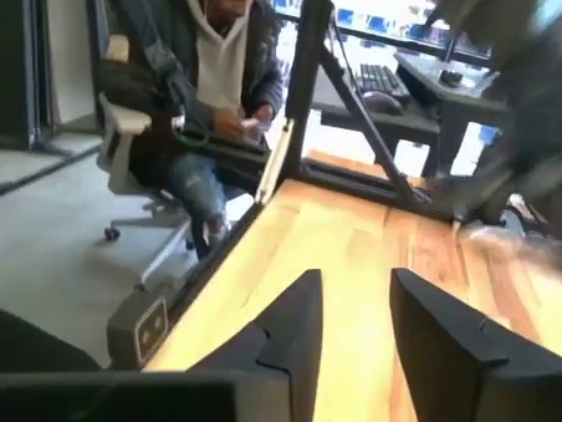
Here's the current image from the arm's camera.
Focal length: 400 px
Comparing how far the person at (x=210, y=82) and the spot at pixel (x=199, y=336) are from the camera, the nearer is the spot at pixel (x=199, y=336).
The spot at pixel (x=561, y=167) lies at roughly 244 millimetres from the camera.
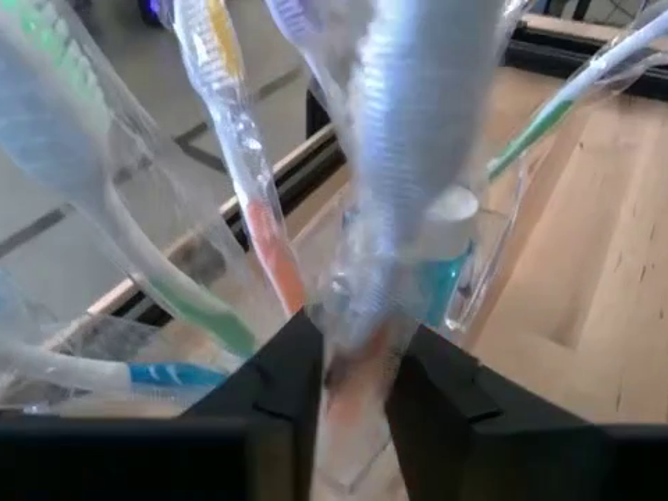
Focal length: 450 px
Comparing how far the spot at pixel (x=110, y=41) and the spot at pixel (x=571, y=375) are from the camera, the nearer is the spot at pixel (x=571, y=375).
The spot at pixel (x=658, y=306) lies at roughly 253 millimetres from the camera.
